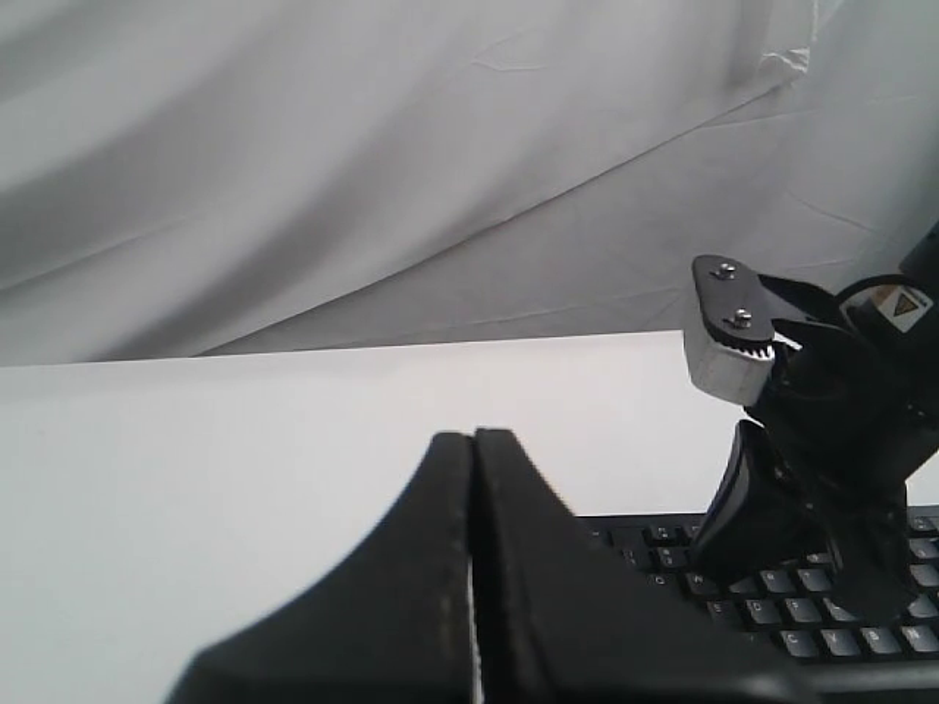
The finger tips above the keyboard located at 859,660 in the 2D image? yes
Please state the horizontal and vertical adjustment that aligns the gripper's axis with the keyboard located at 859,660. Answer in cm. right by 12.8 centimeters / down by 11.8 centimeters
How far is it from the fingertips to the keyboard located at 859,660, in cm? 19.4 centimeters
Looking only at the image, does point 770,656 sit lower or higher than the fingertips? lower
